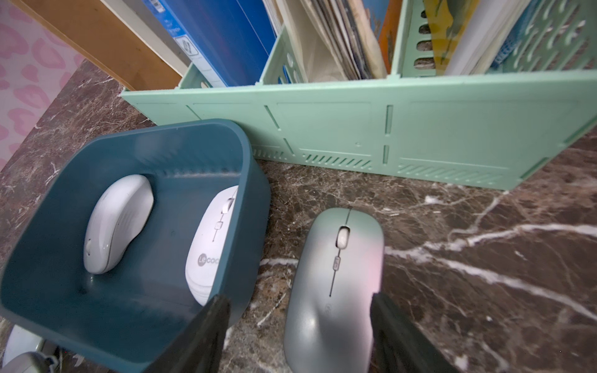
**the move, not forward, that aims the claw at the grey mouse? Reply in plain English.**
19 millimetres right and 44 millimetres down, roughly.

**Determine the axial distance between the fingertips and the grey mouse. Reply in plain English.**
That'd be 16 millimetres.

